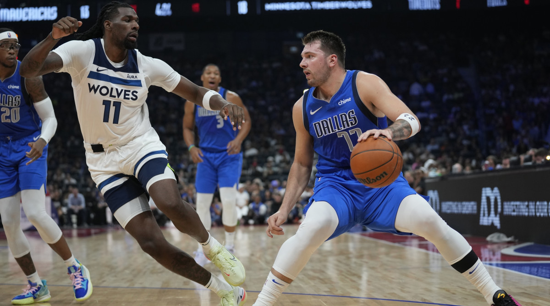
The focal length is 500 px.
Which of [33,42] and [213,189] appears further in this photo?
[33,42]

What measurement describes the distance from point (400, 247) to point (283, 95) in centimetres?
1550

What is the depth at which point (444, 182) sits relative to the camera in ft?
34.5

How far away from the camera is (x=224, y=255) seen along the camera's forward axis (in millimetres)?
3602

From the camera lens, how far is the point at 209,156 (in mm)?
6758

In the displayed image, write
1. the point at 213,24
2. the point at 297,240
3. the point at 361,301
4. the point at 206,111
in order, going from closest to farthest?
the point at 297,240 < the point at 361,301 < the point at 206,111 < the point at 213,24

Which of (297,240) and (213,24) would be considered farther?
(213,24)

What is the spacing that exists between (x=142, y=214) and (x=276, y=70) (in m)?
21.3

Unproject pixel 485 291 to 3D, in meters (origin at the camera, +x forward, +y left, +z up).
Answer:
(3.07, -1.28, -0.84)

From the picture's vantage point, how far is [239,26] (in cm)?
2286

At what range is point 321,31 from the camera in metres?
3.35

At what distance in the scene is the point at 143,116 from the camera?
377 cm

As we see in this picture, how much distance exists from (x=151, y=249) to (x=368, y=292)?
196cm

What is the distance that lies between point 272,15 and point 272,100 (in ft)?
12.4

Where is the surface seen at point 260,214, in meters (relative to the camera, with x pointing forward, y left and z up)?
(15.66, 0.45, -1.90)

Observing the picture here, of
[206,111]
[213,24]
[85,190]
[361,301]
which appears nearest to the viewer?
[361,301]

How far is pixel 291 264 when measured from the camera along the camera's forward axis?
296 cm

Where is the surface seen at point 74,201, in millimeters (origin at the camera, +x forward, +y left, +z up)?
(15617, 6205, -1510)

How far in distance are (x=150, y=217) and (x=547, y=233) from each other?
588 cm

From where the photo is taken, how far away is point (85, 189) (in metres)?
17.9

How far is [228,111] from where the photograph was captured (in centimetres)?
342

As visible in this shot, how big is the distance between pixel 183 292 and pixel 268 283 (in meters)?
1.83

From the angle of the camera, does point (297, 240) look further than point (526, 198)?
No
